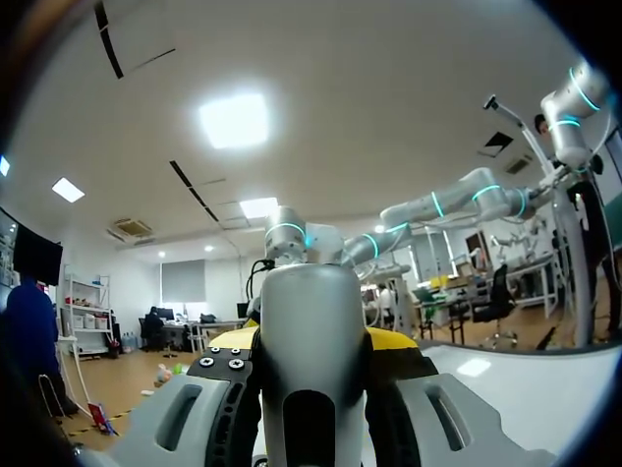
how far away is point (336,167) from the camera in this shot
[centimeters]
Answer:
approximately 271 cm
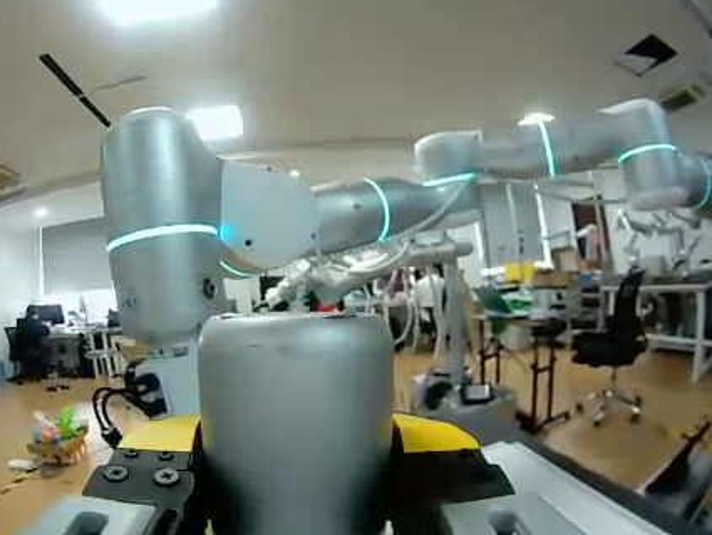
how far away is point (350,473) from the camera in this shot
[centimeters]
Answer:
approximately 7 cm
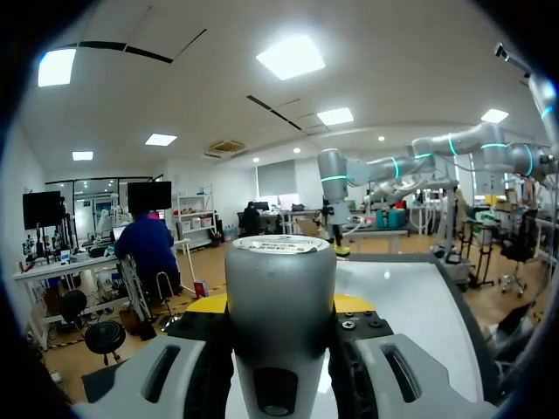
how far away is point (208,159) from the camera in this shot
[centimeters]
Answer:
approximately 492 cm
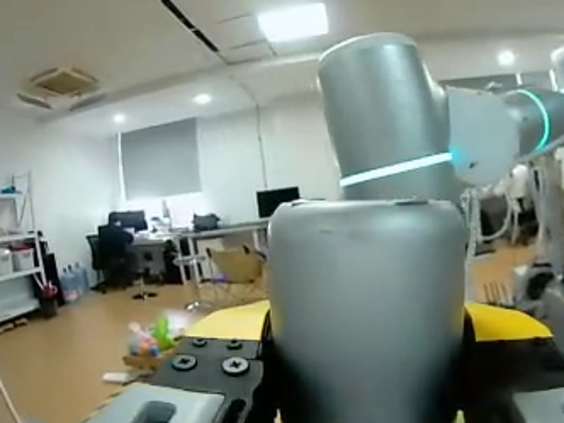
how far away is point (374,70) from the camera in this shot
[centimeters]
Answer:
approximately 25 cm
